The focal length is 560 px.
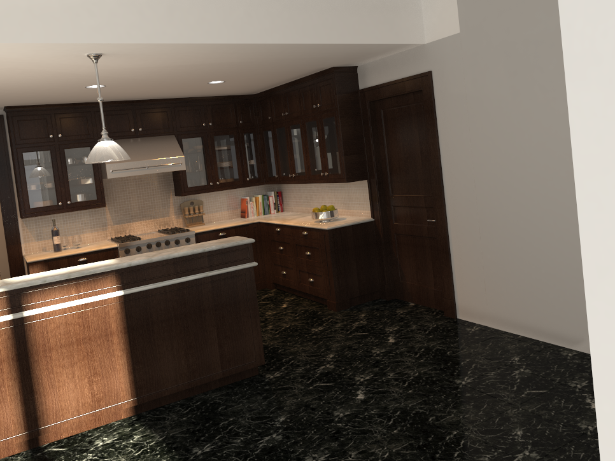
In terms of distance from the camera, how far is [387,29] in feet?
15.9

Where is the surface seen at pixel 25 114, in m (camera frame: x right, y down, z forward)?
(-3.15, -1.30, 6.22)

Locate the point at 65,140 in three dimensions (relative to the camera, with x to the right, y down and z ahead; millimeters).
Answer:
(-2797, -1037, 6441)

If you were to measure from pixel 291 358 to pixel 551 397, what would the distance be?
206 cm

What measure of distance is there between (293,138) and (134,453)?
4252 millimetres

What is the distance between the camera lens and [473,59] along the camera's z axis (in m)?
4.62

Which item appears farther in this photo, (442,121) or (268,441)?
(442,121)

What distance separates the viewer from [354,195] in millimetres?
6484

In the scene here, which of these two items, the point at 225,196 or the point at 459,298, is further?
the point at 225,196

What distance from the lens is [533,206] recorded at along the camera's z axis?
4394 mm

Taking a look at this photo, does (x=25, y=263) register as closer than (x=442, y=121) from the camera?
No

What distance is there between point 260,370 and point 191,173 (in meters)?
3.35

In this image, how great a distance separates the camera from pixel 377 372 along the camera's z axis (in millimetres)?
4348

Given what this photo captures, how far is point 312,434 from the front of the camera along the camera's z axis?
3.55m

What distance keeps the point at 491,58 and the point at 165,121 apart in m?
4.16

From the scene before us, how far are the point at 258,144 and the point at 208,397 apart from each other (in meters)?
4.16

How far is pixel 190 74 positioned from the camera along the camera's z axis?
211 inches

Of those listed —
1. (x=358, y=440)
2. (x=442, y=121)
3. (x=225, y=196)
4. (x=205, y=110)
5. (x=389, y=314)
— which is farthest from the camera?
(x=225, y=196)

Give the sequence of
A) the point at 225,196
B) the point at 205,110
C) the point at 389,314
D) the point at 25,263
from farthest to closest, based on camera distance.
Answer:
the point at 225,196 > the point at 205,110 > the point at 25,263 > the point at 389,314

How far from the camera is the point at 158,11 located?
384 centimetres

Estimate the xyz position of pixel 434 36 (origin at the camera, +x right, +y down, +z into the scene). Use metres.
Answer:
(1.15, -1.76, 4.96)

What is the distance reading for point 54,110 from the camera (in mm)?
6359

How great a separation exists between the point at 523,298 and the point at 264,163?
4.12 m
